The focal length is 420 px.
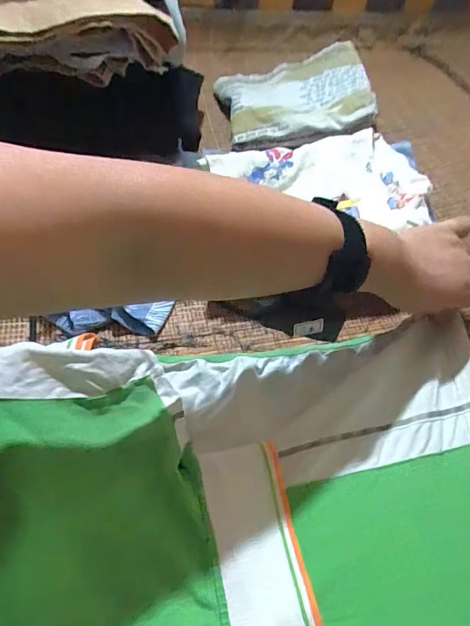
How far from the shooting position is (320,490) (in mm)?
318

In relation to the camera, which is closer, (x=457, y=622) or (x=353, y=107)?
(x=457, y=622)

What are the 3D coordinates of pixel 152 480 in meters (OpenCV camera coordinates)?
(-0.061, 0.123, 0.305)

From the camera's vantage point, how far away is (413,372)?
37.2 centimetres

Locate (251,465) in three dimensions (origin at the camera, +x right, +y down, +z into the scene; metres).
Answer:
(0.012, 0.115, 0.314)

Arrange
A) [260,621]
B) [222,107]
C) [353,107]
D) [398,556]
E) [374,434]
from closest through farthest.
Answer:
[260,621]
[398,556]
[374,434]
[353,107]
[222,107]

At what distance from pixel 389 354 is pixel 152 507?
0.24m

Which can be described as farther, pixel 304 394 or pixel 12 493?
pixel 304 394

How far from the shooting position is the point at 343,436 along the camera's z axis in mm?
341

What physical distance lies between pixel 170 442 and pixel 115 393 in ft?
0.20

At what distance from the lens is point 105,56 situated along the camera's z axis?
401mm

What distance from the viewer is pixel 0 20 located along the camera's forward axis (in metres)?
0.33

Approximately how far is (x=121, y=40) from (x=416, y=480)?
0.45 meters

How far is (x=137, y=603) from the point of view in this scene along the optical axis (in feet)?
0.87

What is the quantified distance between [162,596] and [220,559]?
4.3cm

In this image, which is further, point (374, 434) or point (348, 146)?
point (348, 146)

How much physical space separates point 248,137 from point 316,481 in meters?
0.45

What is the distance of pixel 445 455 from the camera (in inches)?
13.07

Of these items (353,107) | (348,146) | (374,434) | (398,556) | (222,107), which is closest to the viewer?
(398,556)

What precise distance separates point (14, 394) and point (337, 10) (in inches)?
29.72

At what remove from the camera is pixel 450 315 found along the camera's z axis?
389mm

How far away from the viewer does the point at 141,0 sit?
35.6 cm

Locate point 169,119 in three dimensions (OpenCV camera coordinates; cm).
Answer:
(-8.1, -23.7, 51.0)
